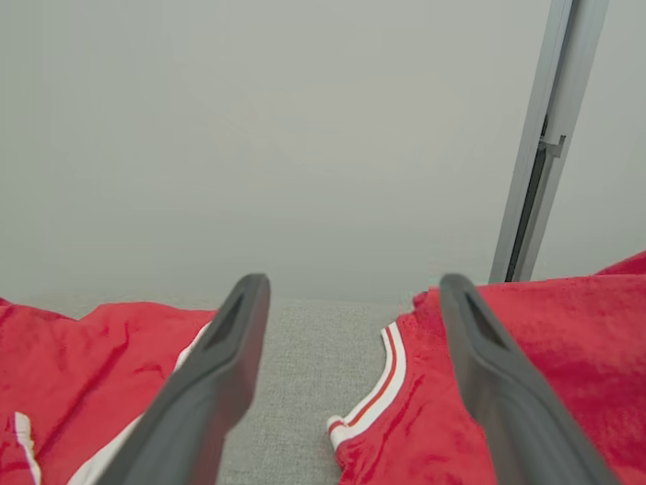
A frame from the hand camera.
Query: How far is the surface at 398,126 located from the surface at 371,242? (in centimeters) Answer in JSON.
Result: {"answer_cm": 19.4}
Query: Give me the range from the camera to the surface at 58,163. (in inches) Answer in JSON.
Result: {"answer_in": 31.2}
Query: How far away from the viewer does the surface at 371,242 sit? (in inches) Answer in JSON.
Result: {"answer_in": 30.5}
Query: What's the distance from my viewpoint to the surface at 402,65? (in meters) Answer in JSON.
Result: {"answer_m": 0.676}
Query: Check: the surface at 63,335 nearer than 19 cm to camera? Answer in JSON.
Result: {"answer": false}
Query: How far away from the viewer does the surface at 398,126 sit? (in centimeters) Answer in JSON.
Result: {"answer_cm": 70.5}
